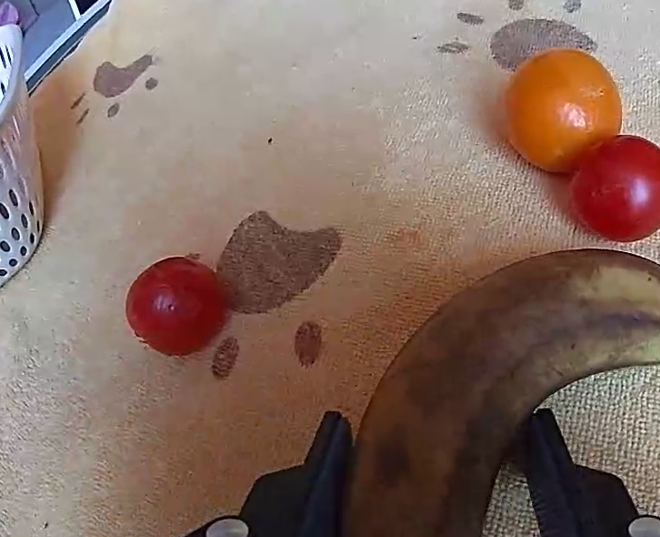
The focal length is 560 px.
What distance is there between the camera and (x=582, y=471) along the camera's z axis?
0.284 ft

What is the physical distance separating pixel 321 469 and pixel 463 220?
0.09m

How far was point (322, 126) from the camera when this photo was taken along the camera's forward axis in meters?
0.21

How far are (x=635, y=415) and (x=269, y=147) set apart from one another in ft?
0.53

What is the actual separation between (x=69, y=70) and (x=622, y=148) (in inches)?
13.19

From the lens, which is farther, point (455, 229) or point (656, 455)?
point (455, 229)

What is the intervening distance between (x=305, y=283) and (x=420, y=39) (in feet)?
0.43

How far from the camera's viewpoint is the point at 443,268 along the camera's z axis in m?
0.15

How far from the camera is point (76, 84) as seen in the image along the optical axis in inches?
12.50

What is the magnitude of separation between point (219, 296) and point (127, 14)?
0.29 m

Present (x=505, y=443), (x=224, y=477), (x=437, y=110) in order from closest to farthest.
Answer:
(x=505, y=443) < (x=224, y=477) < (x=437, y=110)

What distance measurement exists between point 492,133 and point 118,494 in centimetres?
16.5

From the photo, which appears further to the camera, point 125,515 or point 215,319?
point 215,319

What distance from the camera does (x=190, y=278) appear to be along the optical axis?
157 millimetres

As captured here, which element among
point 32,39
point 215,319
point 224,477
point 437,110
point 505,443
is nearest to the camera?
point 505,443

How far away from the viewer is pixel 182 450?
0.478 feet

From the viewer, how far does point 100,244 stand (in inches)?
8.45

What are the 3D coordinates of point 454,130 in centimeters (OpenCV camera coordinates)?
(4.2, -4.9, 18.9)

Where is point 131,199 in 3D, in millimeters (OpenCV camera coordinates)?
(-85, -29, 226)

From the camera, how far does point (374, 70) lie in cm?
22.5

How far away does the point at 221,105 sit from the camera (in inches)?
9.71

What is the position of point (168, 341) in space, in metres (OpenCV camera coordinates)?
(-0.047, 0.021, 0.157)
